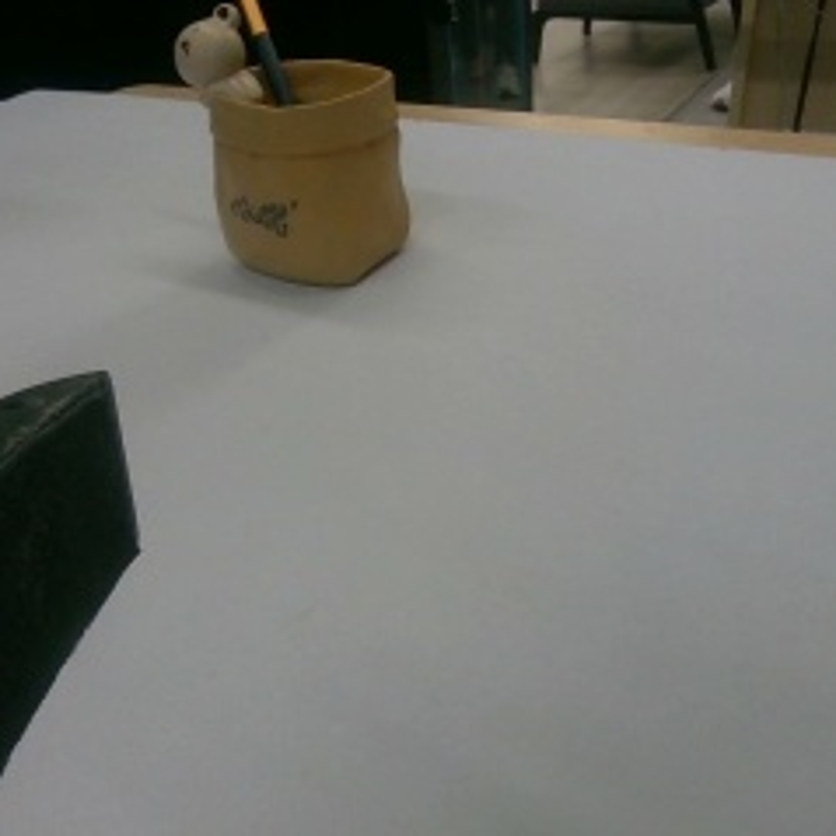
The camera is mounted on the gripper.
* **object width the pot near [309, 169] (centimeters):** 8.0
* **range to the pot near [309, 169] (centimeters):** 29.8
